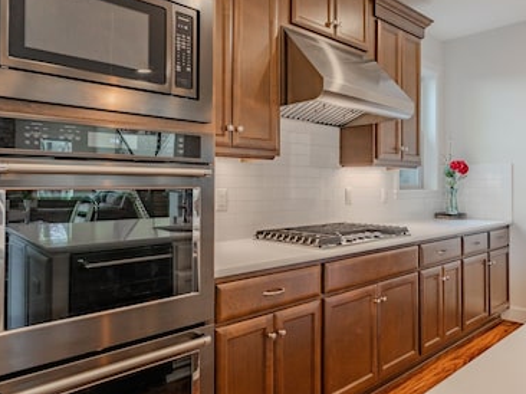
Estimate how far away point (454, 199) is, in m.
4.02
